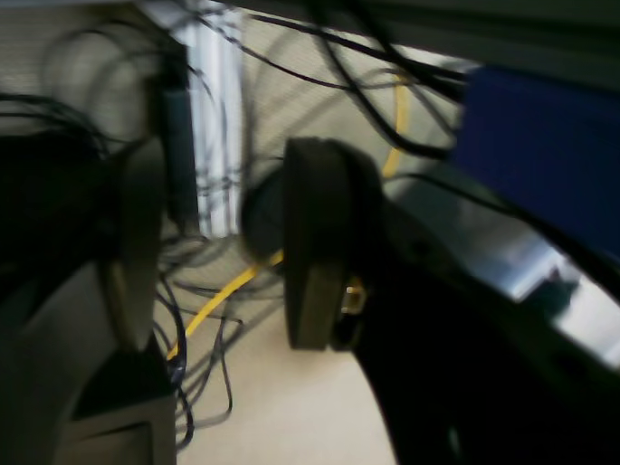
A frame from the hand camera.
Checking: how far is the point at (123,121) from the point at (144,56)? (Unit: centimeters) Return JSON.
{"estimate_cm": 8.1}
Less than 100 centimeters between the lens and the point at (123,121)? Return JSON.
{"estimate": true}
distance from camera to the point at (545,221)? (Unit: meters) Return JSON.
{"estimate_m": 0.192}
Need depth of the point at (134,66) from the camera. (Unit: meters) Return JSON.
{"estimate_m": 0.533}
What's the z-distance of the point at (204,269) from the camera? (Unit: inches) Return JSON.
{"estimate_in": 27.1}
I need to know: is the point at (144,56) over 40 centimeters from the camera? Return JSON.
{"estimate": true}
